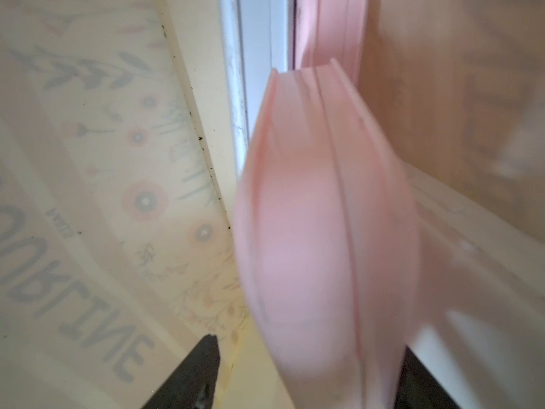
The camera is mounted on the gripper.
What distance separates point <446, 386> from the camera? Measure in centimeters. Answer in JSON. -> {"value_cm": 11.5}
please estimate depth for point <123, 164>
Measure in centimeters. Answer in JSON. -> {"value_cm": 18.7}
How far is point <76, 113> from where the picture was taken? Measure in centimeters. Answer in JSON. -> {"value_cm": 16.4}
Tell me the distance from the viewpoint to point <189, 368>. Measure in centimeters. Answer in JSON. -> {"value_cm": 7.9}
Compute the depth of point <419, 381> in camera coordinates. Measure in centimeters. Answer in JSON. -> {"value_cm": 6.7}
What's the depth to point <428, 395>? Measure in centimeters. Answer in JSON. -> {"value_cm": 6.3}
If you measured straight from point <419, 381> to point <446, 386> with a ruler, what would you get? Measure in centimeters. Answer in JSON. -> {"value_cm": 7.4}
